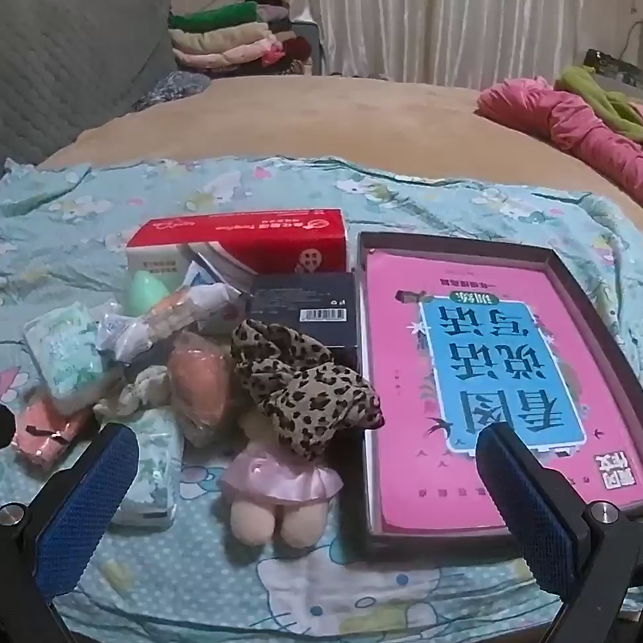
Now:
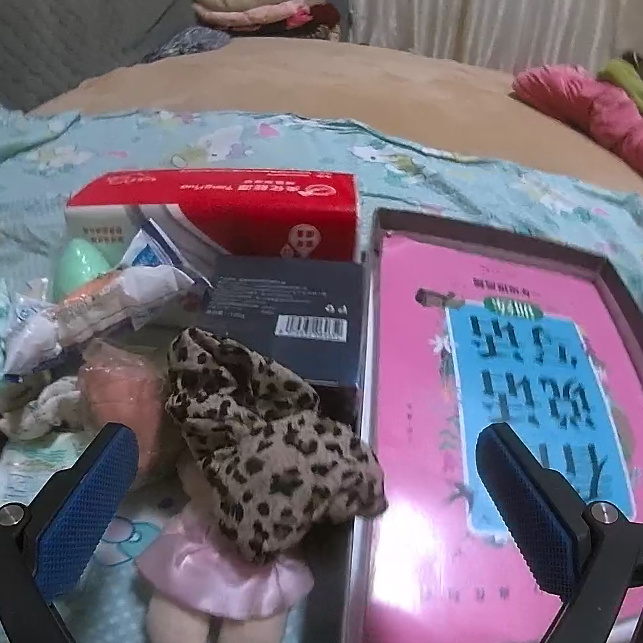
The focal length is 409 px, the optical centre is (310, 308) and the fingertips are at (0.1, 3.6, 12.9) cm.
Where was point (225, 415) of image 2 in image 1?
[276, 368]
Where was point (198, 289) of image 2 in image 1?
[241, 299]
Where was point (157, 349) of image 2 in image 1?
[222, 337]
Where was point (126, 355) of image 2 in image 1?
[204, 340]
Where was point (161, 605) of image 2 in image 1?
[241, 505]
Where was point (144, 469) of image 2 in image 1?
[217, 420]
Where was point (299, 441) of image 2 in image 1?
[324, 378]
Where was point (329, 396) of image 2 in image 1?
[340, 353]
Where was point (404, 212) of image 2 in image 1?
[383, 232]
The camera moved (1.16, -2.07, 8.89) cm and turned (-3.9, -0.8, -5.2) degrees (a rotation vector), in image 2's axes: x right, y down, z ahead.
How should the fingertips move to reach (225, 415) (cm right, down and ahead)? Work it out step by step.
Same point in image 1: (276, 368)
Lens distortion: small
Without the rotation = (276, 368) rotated by (3.9, 0.8, 5.2) degrees = (278, 337)
Disparity in y = 337 − 415 = -78 px
Pixels from centre = 337 − 308 = 29 px
Depth = (focal length × move down − pixels from centre × move ahead) ÷ disparity = (409 × (-2.07) − 29 × 8.89) ÷ (-78) = (-846.63 − 257.81) ÷ (-78) = -1104.44 ÷ (-78) = 14.2 cm
Right of the camera ≈ -3.1 cm
Down from the camera ≈ 3.8 cm
From the fingertips = (right, down, depth) − fingertips = (-3.1, 3.8, 14.2) − (0.1, 3.6, 12.9) = (-3.2, 0.2, 1.3) cm
Between the fingers? maybe
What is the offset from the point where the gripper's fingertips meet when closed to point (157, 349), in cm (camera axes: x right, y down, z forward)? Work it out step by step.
Same point in image 1: (222, 337)
Lens distortion: too large to triangulate
Depth by eye ≈ 17.3 cm
Right of the camera ≈ -6.8 cm
Down from the camera ≈ 1.8 cm
From the fingertips = (right, down, depth) − fingertips = (-6.8, 1.8, 17.3) − (0.1, 3.6, 12.9) = (-6.9, -1.8, 4.4) cm
Between the fingers? no
